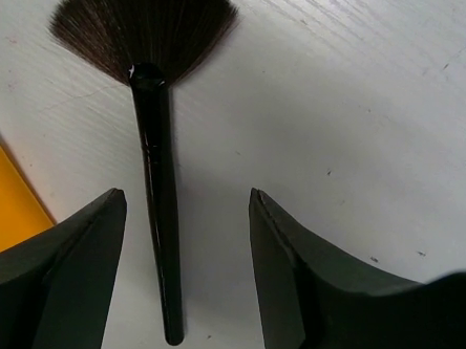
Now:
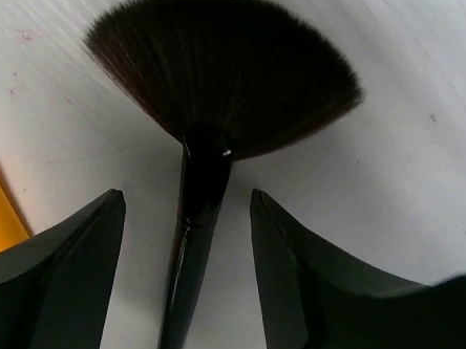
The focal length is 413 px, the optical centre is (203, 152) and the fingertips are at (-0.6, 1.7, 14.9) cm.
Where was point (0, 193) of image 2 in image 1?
[12, 168]
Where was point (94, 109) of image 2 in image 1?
[68, 83]
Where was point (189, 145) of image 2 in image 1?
[133, 84]
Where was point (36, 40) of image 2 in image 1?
[19, 41]
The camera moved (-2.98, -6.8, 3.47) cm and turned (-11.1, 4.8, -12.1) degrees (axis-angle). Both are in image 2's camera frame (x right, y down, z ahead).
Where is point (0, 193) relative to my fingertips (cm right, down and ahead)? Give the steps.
In image 1: (12, 168)
Lens distortion: small
Corrected for the turn = (12, 168) rotated by (11.1, -4.8, 12.1) degrees = (-27, 40)
Disparity in y = 40 − 193 = -153 px
Pixels from centre = 40 − 152 = -112 px
Depth = (focal length × move down − pixels from centre × move ahead) ÷ disparity = (413 × (-6.8) − (-112) × 3.47) ÷ (-153) = (-2808.4 − (-388.64)) ÷ (-153) = -2419.76 ÷ (-153) = 15.8 cm
Right of the camera = (x − centre x) × depth ÷ focal length = (0 − 203) × 15.8 ÷ 413 = -7.8 cm
Down from the camera = (y − centre y) × depth ÷ focal length = (193 − 152) × 15.8 ÷ 413 = 1.6 cm
From the fingertips = (right, down, depth) − fingertips = (-7.8, 1.6, 15.8) − (-0.6, 1.7, 14.9) = (-7.2, -0.1, 0.9) cm
Is that point where the fingertips would close? no
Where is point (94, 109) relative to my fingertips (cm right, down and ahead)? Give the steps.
In image 1: (68, 83)
Lens distortion: small
Corrected for the turn = (68, 83) rotated by (11.1, -4.8, 12.1) degrees = (47, -40)
Disparity in y = -40 − 109 = -149 px
Pixels from centre = -40 − 152 = -192 px
Depth = (focal length × move down − pixels from centre × move ahead) ÷ disparity = (413 × (-6.8) − (-192) × 3.47) ÷ (-149) = (-2808.4 − (-666.24)) ÷ (-149) = -2142.16 ÷ (-149) = 14.4 cm
Right of the camera = (x − centre x) × depth ÷ focal length = (94 − 203) × 14.4 ÷ 413 = -3.8 cm
Down from the camera = (y − centre y) × depth ÷ focal length = (109 − 152) × 14.4 ÷ 413 = -1.5 cm
From the fingertips = (right, down, depth) − fingertips = (-3.8, -1.5, 14.4) − (-0.6, 1.7, 14.9) = (-3.2, -3.2, -0.5) cm
Is that point where the fingertips would close? no
